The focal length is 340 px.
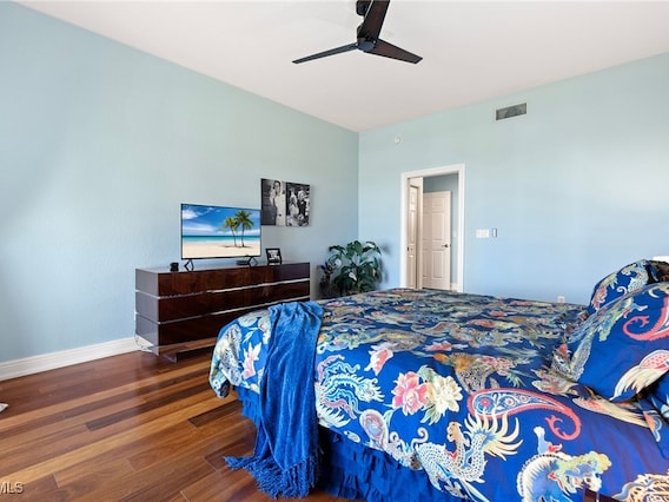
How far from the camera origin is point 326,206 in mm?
5253

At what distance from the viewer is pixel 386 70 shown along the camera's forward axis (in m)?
3.63

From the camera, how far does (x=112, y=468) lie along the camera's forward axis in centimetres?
157

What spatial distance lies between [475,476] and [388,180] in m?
4.79

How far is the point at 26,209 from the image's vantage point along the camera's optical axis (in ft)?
8.53

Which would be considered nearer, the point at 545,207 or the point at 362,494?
the point at 362,494

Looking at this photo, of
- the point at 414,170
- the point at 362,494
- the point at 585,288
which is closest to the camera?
the point at 362,494

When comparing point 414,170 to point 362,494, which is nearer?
point 362,494

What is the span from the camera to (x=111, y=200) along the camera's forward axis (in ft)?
9.99

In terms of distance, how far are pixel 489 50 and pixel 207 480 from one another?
156 inches

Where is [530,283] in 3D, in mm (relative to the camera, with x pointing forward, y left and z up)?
(4220, -2340, -387)

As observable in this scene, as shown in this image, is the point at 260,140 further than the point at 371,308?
Yes

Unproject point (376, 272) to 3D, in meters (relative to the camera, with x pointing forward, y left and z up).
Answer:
(5.44, -0.65, -0.34)

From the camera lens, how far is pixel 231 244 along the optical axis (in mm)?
3556

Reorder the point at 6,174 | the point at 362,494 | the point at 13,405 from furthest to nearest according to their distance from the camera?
the point at 6,174 → the point at 13,405 → the point at 362,494

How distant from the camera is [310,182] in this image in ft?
16.3

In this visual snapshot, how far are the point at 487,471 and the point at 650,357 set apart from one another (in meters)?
0.56

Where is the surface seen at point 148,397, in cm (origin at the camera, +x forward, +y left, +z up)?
(228, 127, -100)

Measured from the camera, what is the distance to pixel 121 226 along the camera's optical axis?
10.2ft

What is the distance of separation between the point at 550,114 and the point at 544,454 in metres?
4.20

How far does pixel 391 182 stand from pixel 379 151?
0.56 meters

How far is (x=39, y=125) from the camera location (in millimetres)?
2643

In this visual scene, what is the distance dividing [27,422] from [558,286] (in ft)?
16.0
